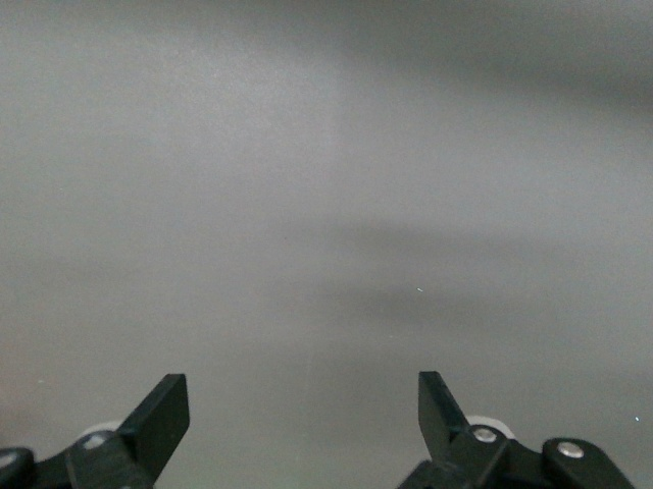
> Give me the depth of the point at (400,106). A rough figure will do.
Roughly 0.48 m
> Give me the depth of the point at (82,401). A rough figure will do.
Roughly 0.57 m
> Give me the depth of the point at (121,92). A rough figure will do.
Roughly 0.47 m
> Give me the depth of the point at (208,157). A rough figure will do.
Roughly 0.49 m
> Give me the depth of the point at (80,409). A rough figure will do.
Roughly 0.57 m
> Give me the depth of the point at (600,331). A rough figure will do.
Roughly 0.56 m
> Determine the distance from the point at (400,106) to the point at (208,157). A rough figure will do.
Roughly 0.24 m
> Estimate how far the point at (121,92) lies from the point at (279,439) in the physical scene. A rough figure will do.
Roughly 0.52 m
